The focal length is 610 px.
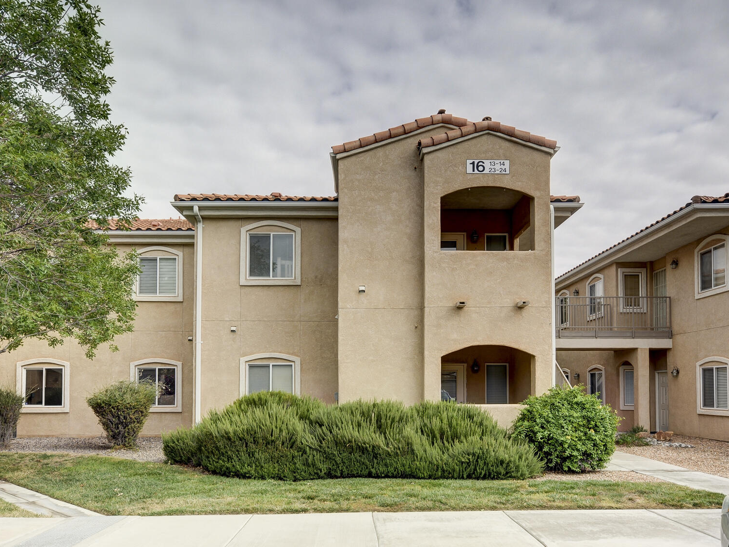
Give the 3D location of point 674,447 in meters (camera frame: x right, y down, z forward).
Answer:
(8.18, 4.59, 16.02)

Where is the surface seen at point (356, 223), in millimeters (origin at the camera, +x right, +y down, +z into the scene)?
(-183, -1226, 14884)

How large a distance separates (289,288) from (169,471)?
616cm

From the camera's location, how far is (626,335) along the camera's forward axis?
1946 cm

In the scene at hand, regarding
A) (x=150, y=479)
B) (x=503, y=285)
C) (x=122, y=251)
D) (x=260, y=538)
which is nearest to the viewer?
(x=260, y=538)

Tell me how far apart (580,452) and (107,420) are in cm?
1087

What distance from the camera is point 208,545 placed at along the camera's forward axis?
6.72 meters

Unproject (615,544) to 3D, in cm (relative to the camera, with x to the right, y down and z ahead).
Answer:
(275, 297, 666)

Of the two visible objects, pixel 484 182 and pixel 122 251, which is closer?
pixel 484 182

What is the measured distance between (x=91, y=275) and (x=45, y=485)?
3643 mm

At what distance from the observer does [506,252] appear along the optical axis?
14.5m

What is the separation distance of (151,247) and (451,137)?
30.3ft

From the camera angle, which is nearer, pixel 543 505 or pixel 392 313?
pixel 543 505

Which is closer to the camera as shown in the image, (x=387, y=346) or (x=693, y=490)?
(x=693, y=490)

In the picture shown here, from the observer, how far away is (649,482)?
33.8 feet

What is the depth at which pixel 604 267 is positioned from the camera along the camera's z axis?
2297cm

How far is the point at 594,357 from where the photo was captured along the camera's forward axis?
24113 mm

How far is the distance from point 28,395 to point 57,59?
1040 centimetres

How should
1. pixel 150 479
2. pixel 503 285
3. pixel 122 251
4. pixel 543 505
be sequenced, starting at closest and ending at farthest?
pixel 543 505, pixel 150 479, pixel 503 285, pixel 122 251

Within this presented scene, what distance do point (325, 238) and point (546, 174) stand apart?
19.4 feet

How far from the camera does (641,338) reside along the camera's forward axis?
64.3 ft

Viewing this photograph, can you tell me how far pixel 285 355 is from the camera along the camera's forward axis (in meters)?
16.3

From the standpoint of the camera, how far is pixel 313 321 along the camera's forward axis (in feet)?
53.7
